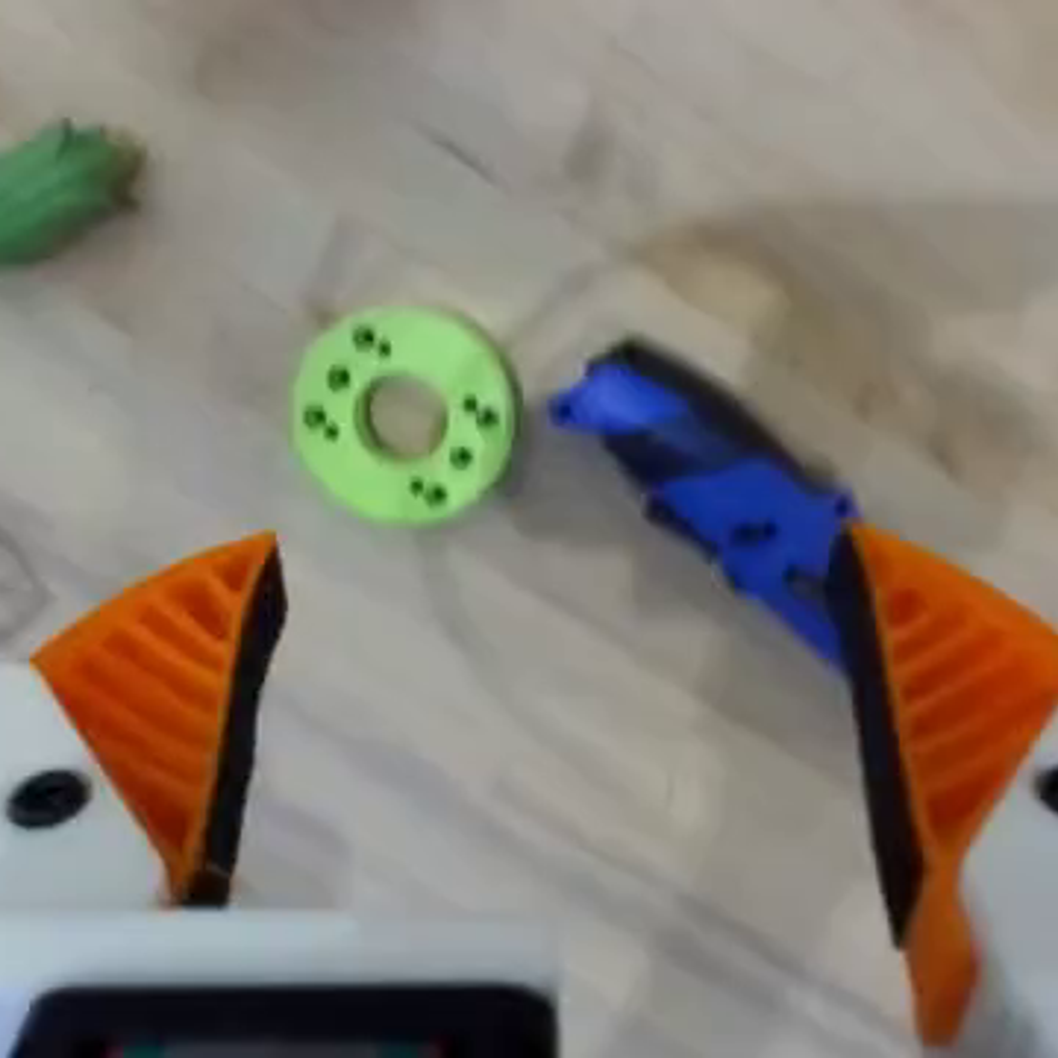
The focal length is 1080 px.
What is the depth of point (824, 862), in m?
0.47
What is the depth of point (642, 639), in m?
0.45
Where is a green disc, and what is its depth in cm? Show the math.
Location: (389, 342)
Opposite edges: (295, 417), (512, 417)
Apparent size = 512 − 295 = 217 px
Actual size ≈ 8.8 cm
Distance = focal length × actual size / apparent size = 1080 × 8.8 / 217 = 43.8 cm
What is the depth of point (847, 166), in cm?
40.7
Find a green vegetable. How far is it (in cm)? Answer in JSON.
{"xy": [24, 204], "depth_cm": 40.8}
